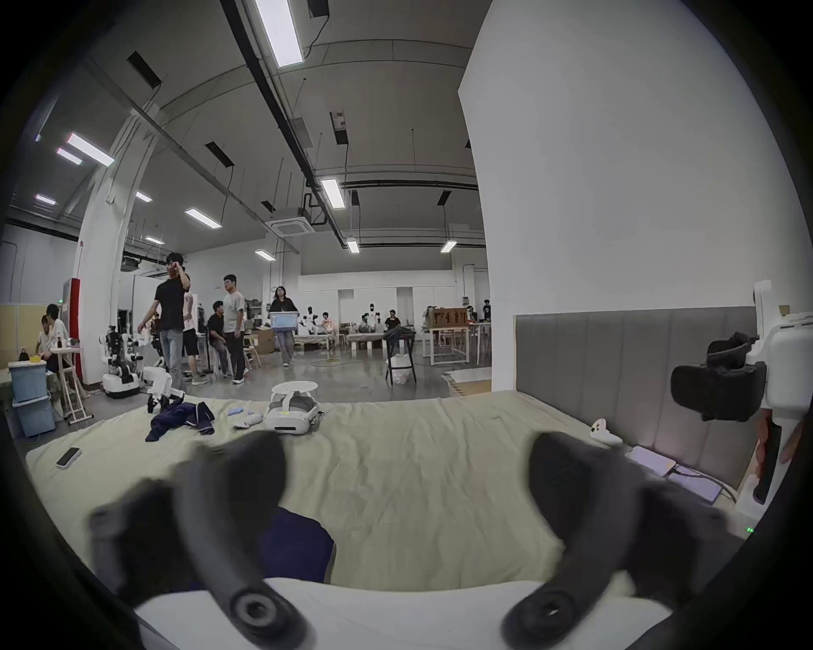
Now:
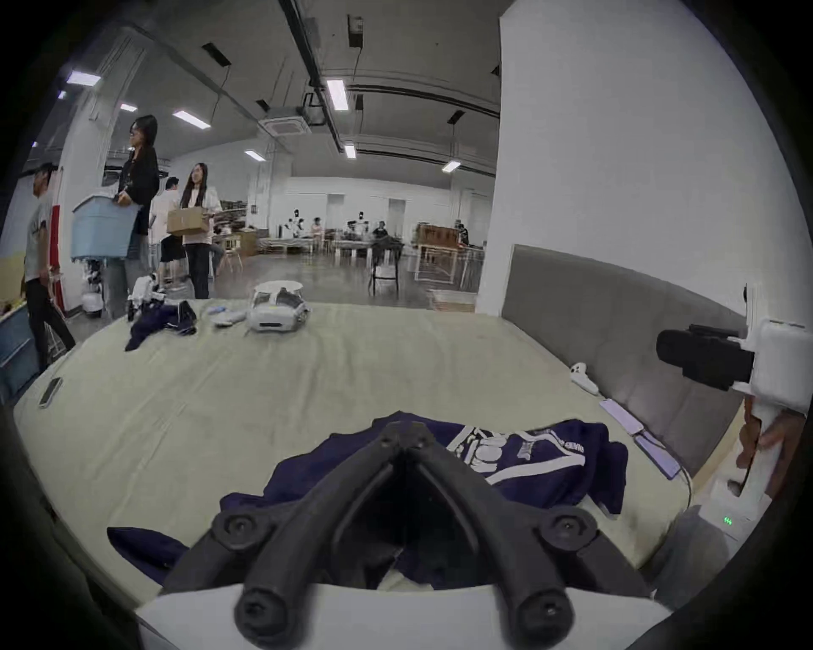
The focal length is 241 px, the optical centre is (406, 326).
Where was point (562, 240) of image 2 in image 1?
[558, 300]
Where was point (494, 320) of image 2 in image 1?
[509, 395]
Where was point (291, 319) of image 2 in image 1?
[305, 423]
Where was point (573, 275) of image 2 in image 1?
[575, 334]
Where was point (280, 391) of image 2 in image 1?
[294, 492]
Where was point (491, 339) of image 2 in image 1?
[506, 417]
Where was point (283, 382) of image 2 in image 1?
[298, 484]
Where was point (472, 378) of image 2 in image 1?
[487, 463]
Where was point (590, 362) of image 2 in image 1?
[610, 415]
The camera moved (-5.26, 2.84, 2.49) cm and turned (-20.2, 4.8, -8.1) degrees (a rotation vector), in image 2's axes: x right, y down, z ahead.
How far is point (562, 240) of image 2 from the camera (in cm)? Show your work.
Same point in image 1: (558, 300)
Lens distortion: too large to triangulate
Estimated depth ≈ 82.7 cm
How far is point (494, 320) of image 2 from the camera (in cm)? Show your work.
Same point in image 1: (509, 395)
Lens distortion: too large to triangulate
Estimated depth ≈ 110.3 cm
